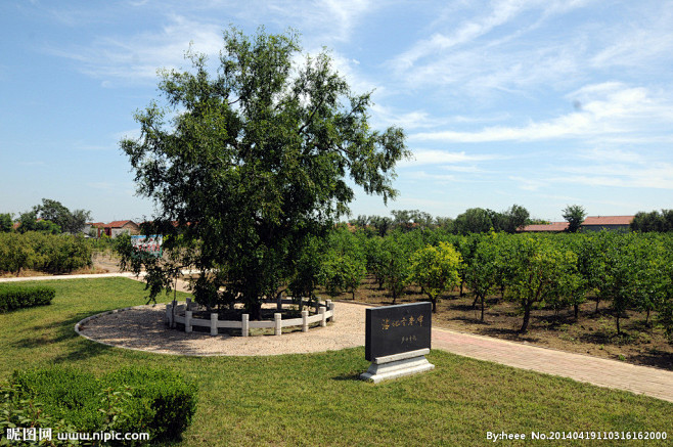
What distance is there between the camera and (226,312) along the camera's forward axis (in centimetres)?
1955

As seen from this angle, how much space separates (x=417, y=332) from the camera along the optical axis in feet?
38.3

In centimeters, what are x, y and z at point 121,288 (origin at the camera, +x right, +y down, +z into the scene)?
(-1443, 439, 2798)

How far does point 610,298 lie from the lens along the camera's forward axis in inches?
696

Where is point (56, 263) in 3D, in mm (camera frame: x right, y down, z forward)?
(-23201, 3308, 34625)

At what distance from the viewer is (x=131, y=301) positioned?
78.0 feet

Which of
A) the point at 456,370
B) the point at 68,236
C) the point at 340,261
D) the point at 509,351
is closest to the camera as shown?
the point at 456,370

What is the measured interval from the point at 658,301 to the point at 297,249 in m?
13.8

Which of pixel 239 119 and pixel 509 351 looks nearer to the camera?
pixel 509 351

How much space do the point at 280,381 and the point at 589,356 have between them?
10.1 meters

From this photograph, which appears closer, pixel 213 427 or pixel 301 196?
pixel 213 427

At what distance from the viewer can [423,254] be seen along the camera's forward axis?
22.2 metres

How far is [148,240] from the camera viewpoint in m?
16.9

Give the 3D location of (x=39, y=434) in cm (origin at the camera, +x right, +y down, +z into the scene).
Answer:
(-325, 230, 456)

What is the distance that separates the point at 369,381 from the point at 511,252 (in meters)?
12.0

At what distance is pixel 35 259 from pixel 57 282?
655 centimetres

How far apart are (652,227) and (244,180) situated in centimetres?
8688

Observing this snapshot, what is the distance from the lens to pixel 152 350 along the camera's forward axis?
13344 millimetres

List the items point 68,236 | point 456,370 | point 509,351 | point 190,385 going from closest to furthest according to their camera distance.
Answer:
point 190,385
point 456,370
point 509,351
point 68,236

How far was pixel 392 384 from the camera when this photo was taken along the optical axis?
401 inches

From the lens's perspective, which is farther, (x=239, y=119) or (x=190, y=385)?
(x=239, y=119)

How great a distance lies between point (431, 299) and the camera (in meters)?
22.5

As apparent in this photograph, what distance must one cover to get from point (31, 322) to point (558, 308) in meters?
25.2
